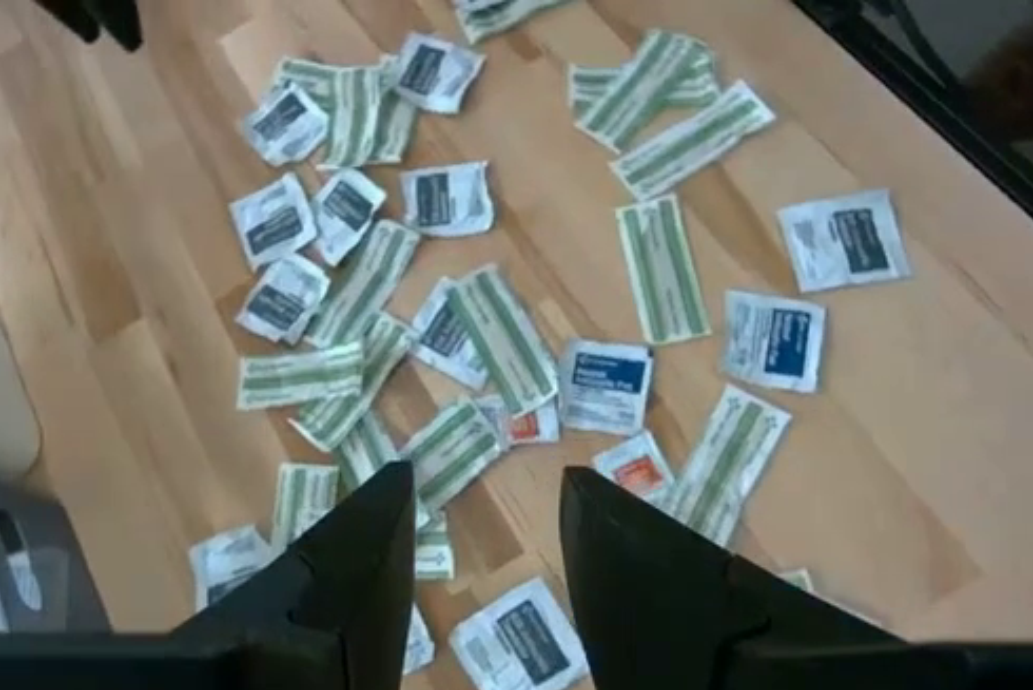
If the green-and-white strip packet at pixel column 726, row 463 were slid sideways to the nearer side edge of the photo, which edge would it reach, left or right?
right
Does dragging the green-and-white strip packet at pixel column 726, row 463 leftward take it away from the middle of the image?
no
